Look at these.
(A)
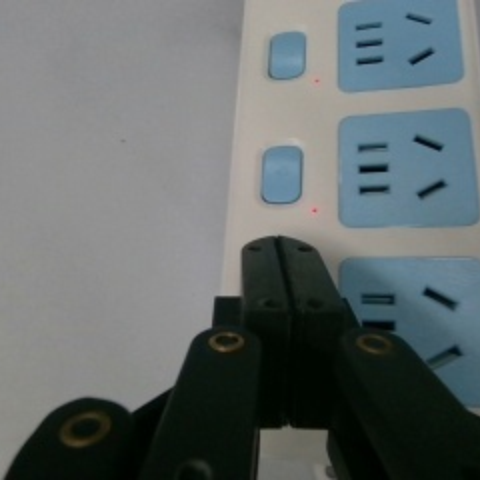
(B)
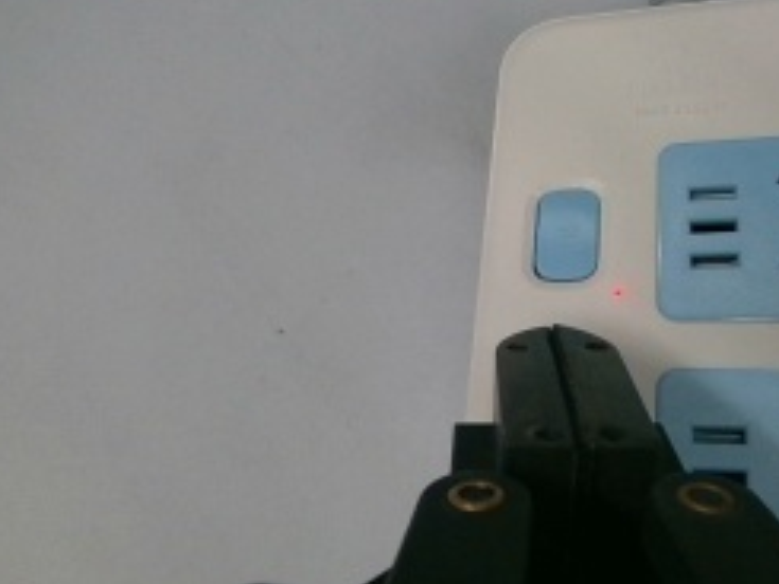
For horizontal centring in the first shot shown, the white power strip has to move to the left.
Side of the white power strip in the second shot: right.
